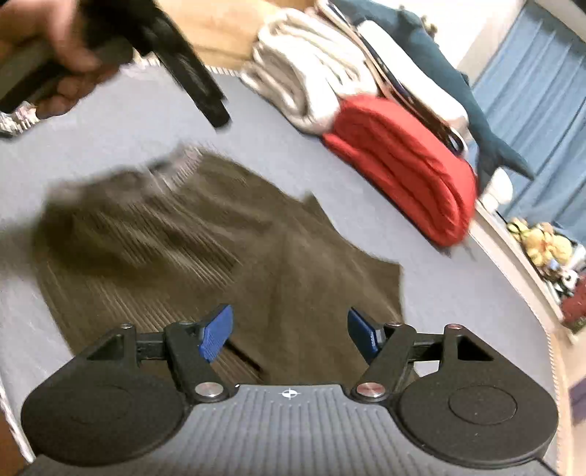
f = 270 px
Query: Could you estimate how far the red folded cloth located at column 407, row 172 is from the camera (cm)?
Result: Estimated at 78.8 cm.
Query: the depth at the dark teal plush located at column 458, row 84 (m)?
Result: Maybe 0.768 m.
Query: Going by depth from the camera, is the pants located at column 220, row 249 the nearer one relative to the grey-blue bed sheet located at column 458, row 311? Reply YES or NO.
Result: YES
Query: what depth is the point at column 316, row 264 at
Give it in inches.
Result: The point at column 316, row 264 sits about 15.9 in away.
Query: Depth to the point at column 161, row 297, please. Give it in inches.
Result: About 10.3 in.
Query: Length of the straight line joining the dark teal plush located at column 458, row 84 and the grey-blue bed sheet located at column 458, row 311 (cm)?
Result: Close to 83.7 cm.
